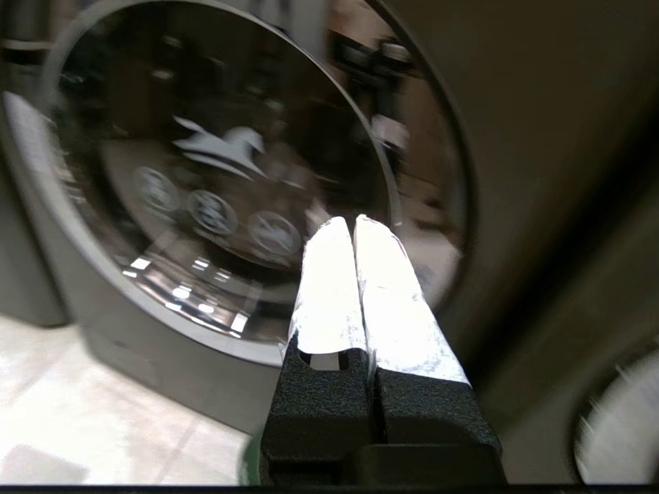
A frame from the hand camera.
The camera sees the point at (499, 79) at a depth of 0.300 m.
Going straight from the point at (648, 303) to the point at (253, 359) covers 0.481 m.
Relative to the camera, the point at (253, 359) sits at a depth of 0.650 m.
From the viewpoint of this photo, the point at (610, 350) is 0.414 m away.
